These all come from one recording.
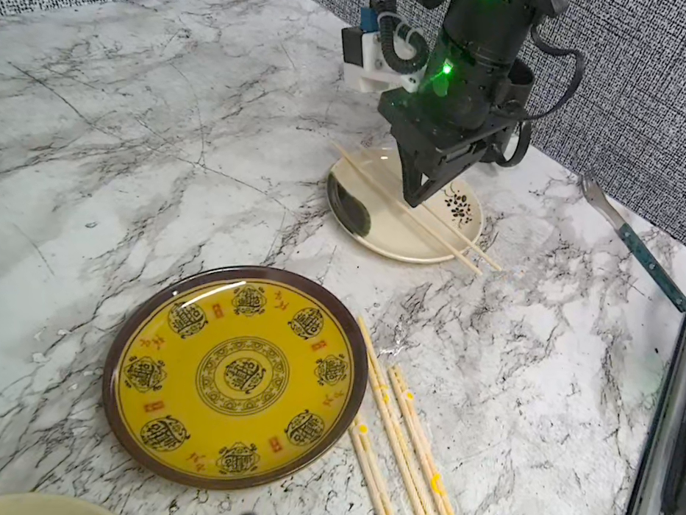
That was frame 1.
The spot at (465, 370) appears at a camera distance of 14.2 inches.
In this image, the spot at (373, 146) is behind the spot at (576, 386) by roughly 6.4 inches.
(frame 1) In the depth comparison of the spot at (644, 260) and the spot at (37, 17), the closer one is the spot at (644, 260).
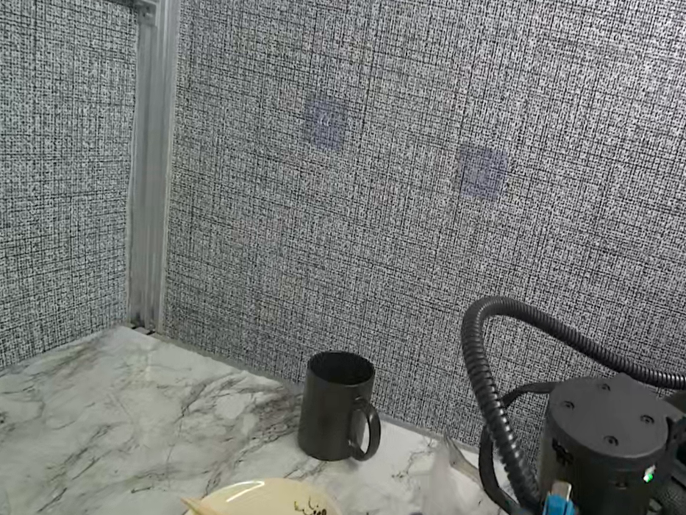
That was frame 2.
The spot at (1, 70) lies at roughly 26.2 inches from the camera.
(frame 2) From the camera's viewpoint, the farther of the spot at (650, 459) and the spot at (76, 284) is the spot at (76, 284).
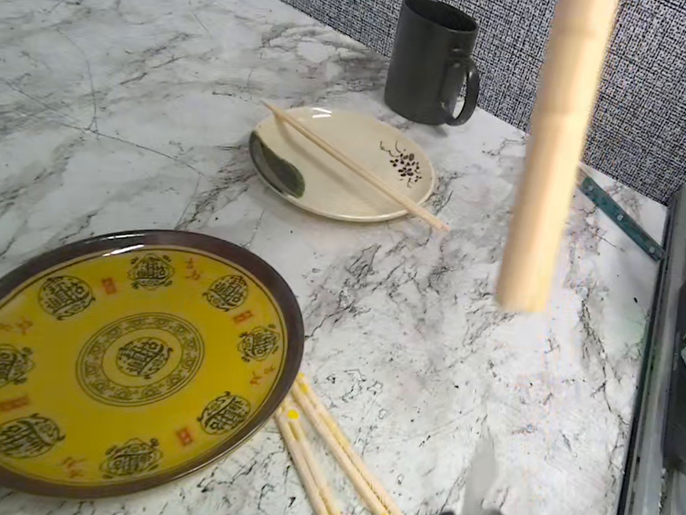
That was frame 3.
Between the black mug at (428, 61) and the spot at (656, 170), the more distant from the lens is the spot at (656, 170).
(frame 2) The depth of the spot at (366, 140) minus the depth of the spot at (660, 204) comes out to 6.2 inches.
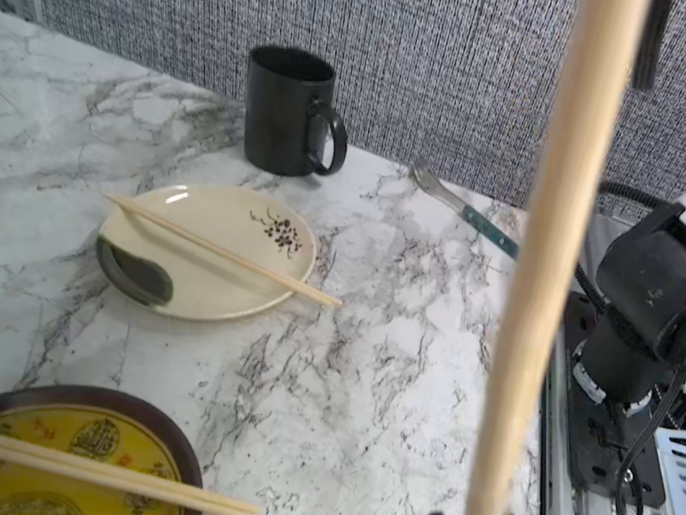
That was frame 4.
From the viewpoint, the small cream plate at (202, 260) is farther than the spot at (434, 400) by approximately 2.4 inches.
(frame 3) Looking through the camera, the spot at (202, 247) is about 12.6 inches away.
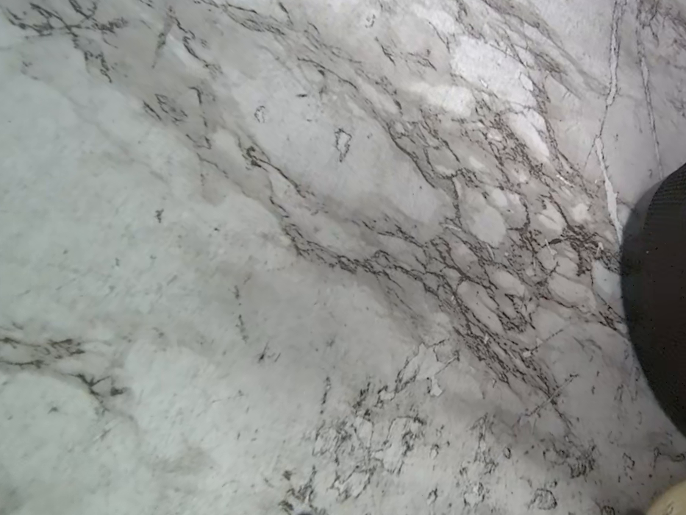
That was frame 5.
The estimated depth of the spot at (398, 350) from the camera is 8.5 inches.
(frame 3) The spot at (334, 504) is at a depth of 9.1 inches.
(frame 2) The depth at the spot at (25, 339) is 29.7 inches.
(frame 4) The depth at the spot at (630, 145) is 21.9 inches.
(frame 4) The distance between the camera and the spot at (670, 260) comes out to 11.0 inches.
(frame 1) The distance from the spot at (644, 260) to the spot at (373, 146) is 12.4 inches.
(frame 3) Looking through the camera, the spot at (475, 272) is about 14.3 inches away.
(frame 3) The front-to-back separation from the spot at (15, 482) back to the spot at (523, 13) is 13.6 inches.
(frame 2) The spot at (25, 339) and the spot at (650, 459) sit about 30.3 inches from each other.
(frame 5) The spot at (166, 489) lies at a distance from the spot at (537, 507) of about 5.9 inches.
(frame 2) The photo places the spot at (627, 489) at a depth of 7.7 inches.
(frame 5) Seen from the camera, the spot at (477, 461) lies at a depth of 8.3 inches.
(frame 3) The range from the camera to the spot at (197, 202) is 14.5 inches.
